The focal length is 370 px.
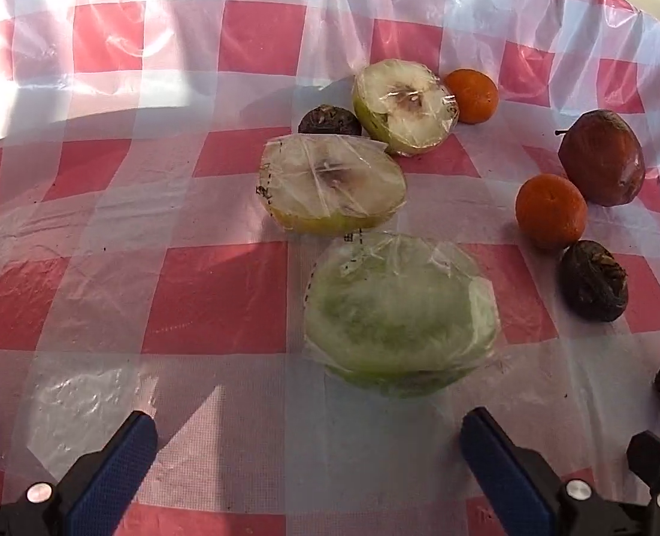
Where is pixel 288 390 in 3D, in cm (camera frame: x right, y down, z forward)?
(-1.4, 4.1, 12.0)

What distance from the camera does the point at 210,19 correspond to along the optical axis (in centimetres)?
20.4

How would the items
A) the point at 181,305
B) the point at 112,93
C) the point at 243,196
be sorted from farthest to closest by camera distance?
the point at 112,93 > the point at 243,196 > the point at 181,305

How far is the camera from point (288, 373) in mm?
124

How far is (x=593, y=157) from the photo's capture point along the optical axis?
0.597 feet

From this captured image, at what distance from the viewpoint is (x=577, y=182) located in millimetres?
204

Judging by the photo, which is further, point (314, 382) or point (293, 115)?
point (293, 115)

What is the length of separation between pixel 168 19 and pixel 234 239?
17.8 centimetres

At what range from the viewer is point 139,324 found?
0.134m

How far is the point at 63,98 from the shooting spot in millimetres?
204

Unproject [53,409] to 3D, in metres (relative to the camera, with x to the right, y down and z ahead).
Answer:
(-0.108, 0.052, 0.106)

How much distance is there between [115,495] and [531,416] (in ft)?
0.454

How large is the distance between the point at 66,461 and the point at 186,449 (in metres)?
0.050

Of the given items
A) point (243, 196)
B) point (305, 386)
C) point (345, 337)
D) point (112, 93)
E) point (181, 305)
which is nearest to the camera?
point (345, 337)

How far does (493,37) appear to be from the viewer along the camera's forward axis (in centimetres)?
23.6

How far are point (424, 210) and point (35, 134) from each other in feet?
0.921

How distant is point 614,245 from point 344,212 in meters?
0.180

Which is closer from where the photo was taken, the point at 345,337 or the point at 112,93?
the point at 345,337

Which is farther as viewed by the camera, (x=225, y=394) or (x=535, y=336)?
(x=535, y=336)

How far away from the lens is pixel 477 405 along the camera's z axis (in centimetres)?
11.8

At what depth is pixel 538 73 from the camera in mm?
255

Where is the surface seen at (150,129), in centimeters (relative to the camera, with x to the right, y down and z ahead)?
(-12.7, -10.4, 23.2)

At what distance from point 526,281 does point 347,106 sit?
18.2 cm
